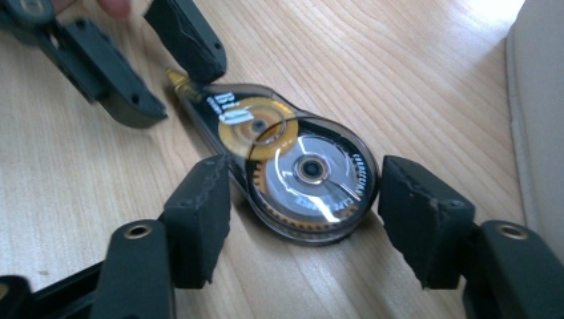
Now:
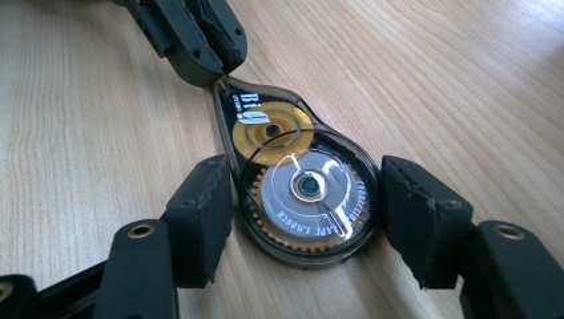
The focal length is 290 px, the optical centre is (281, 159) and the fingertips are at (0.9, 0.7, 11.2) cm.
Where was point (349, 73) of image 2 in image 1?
[292, 81]
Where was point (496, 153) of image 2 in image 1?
[429, 156]
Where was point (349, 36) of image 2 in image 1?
[292, 44]
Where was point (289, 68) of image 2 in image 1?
[231, 76]
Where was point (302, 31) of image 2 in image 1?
[246, 38]
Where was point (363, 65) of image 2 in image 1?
[306, 73]
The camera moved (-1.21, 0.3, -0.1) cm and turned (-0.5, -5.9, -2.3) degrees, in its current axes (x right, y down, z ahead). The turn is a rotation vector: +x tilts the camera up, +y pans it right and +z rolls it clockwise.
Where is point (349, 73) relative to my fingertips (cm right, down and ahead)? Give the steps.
Same point in image 1: (292, 81)
Lens distortion: small
With the camera's turn undone = (292, 81) rotated by (0.5, 5.9, 2.3) degrees = (325, 79)
Disparity in x = 325 - 349 = -24 px
Pixels from centre = 325 - 281 = 44 px
Depth = (focal length × move right - pixels from centre × move ahead) / disparity = (290 × (-1.21) - 44 × (-0.1)) / (-24) = (-350.9 - (-4.4)) / (-24) = -346.5 / (-24) = 14.4 cm
Right of the camera = (x - centre x) × depth / focal length = (349 - 281) × 14.4 / 290 = 3.4 cm
Down from the camera = (y - centre y) × depth / focal length = (73 - 159) × 14.4 / 290 = -4.3 cm
From the fingertips = (right, down, depth) - fingertips = (3.4, -4.3, 14.4) - (0.9, 0.7, 11.2) = (2.5, -5.0, 3.2) cm
Between the fingers? no
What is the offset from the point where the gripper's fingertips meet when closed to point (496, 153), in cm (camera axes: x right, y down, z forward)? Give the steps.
Same point in image 1: (429, 156)
Lens distortion: small
With the camera's turn undone = (429, 156) rotated by (0.5, 5.9, 2.3) degrees = (469, 160)
Disparity in x = 469 - 496 = -27 px
Pixels from centre = 469 - 281 = 188 px
Depth = (focal length × move right - pixels from centre × move ahead) / disparity = (290 × (-1.21) - 188 × (-0.1)) / (-27) = (-350.9 - (-18.8)) / (-27) = -332.1 / (-27) = 12.3 cm
Right of the camera = (x - centre x) × depth / focal length = (496 - 281) × 12.3 / 290 = 9.1 cm
Down from the camera = (y - centre y) × depth / focal length = (153 - 159) × 12.3 / 290 = -0.3 cm
From the fingertips = (right, down, depth) - fingertips = (9.1, -0.3, 12.3) - (0.9, 0.7, 11.2) = (8.2, -1.0, 1.1) cm
Between the fingers? no
